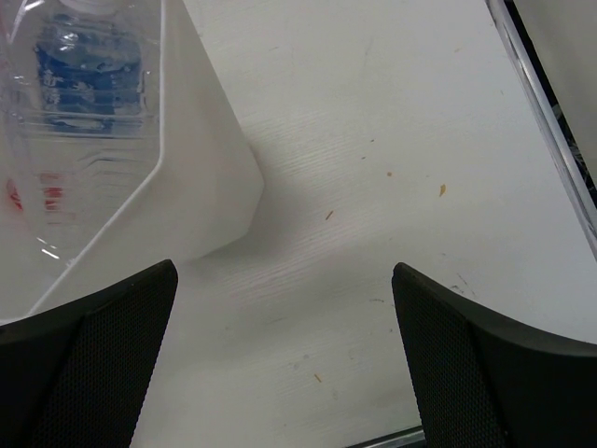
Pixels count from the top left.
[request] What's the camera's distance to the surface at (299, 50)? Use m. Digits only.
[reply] 0.436
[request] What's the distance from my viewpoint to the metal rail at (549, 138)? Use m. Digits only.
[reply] 0.399
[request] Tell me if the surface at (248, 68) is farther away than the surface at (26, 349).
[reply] yes
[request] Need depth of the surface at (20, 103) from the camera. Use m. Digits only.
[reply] 0.248
